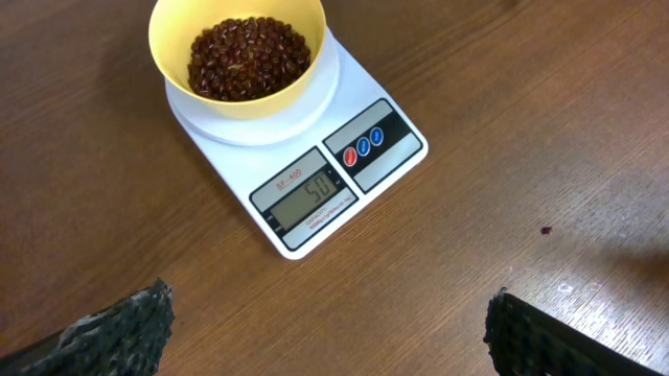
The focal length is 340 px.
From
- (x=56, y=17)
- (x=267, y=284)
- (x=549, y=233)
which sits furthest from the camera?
(x=56, y=17)

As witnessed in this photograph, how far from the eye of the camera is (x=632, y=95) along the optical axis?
0.330m

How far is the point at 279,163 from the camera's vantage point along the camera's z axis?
0.269 m

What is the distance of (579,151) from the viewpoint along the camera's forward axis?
1.018 ft

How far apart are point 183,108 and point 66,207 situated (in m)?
0.128

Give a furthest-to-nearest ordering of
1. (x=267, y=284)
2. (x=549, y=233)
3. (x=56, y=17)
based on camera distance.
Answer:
(x=56, y=17) → (x=549, y=233) → (x=267, y=284)

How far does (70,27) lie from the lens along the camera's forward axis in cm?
32.4

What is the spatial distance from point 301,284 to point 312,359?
5.5 cm

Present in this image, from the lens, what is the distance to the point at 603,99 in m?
0.327

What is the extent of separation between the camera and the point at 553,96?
1.067 ft

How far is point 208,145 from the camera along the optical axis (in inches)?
10.63

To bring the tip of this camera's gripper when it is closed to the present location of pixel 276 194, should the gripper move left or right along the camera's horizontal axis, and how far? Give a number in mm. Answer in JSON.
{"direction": "left", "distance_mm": 44}

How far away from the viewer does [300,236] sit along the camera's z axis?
260 mm

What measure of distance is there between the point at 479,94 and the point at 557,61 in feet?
0.313

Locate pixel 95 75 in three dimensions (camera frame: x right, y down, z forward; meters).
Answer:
(-0.221, -0.104, 0.310)

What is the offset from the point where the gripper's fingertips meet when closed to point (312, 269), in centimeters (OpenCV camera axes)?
(-1.7, 3.1, 17.4)

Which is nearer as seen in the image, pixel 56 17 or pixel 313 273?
pixel 313 273

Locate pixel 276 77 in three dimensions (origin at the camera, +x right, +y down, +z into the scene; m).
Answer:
(-0.045, -0.085, 0.261)

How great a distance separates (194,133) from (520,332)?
26.0 cm

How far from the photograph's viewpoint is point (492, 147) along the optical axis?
1.007ft

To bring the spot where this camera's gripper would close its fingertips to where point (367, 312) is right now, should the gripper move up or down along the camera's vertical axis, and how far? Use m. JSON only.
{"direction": "down", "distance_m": 0.063}

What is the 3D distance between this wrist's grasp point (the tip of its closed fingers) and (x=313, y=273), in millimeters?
178

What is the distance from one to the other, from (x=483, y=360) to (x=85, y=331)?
0.889 feet

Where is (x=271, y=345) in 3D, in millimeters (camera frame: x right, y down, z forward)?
(-48, 117, 253)

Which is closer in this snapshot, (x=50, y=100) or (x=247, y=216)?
(x=247, y=216)

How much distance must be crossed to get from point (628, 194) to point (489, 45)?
7.42 inches
